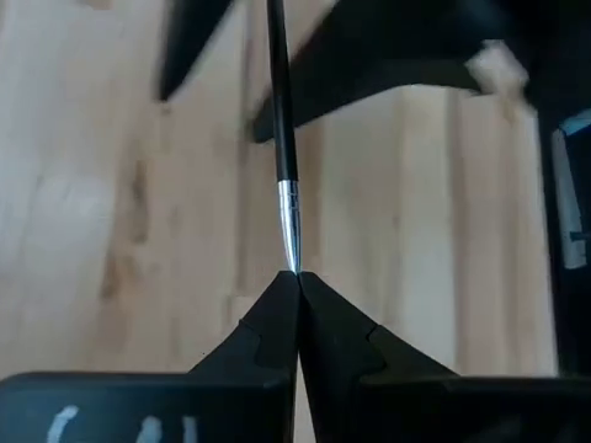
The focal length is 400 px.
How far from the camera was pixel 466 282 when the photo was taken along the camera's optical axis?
227 millimetres

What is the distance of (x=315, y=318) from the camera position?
82 millimetres

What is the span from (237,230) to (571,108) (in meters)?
0.122

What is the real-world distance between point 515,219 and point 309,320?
224mm

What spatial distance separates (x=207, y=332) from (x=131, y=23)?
0.400 feet

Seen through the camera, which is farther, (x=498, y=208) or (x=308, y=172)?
(x=498, y=208)

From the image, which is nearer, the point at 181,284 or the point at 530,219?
the point at 181,284

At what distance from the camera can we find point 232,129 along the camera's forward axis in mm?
166

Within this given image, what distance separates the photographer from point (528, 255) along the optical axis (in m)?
0.263

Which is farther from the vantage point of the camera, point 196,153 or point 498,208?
point 498,208

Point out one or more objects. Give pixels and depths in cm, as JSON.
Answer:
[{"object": "thin brush", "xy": [283, 135], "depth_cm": 11.6}]

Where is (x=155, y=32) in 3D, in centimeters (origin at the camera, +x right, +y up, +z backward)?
(-5.6, 7.5, -15.5)

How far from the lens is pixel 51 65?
0.434 feet

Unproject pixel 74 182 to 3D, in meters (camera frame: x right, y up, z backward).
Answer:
(-0.075, 0.013, -0.130)

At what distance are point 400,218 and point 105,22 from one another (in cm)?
15.8

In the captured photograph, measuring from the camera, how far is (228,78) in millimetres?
169

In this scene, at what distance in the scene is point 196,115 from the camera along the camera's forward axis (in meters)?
0.158

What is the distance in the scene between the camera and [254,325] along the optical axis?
0.073 m
